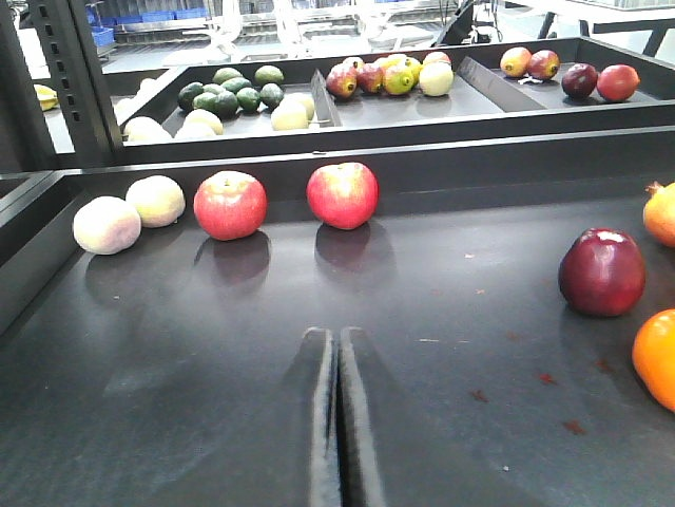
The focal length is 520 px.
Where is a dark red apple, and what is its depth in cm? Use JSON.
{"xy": [601, 270], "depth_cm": 49.4}
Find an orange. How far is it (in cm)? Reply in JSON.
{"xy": [659, 360], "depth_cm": 40.9}
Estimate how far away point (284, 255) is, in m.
0.693
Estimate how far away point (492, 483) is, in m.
0.065
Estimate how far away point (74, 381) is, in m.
0.499
